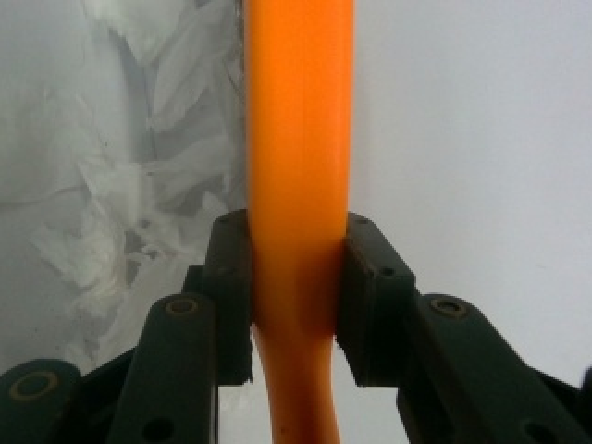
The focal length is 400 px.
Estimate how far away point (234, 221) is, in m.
0.108
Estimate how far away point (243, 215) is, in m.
0.115
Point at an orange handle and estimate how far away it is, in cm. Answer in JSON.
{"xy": [296, 30], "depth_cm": 7.9}
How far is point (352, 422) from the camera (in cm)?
19.4
